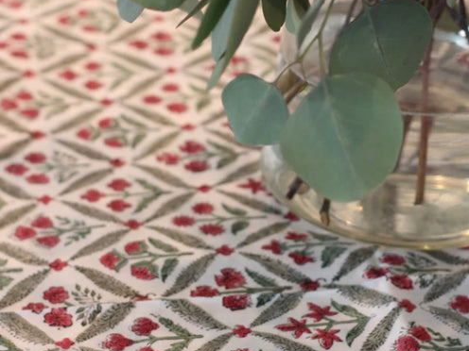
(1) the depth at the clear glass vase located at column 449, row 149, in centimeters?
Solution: 86.7 cm
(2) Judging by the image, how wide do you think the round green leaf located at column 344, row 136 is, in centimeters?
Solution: 5.4 cm
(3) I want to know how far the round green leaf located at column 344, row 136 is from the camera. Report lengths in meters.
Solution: 0.659 m
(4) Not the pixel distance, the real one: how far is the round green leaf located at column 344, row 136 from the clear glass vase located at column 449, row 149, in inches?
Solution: 8.6 in
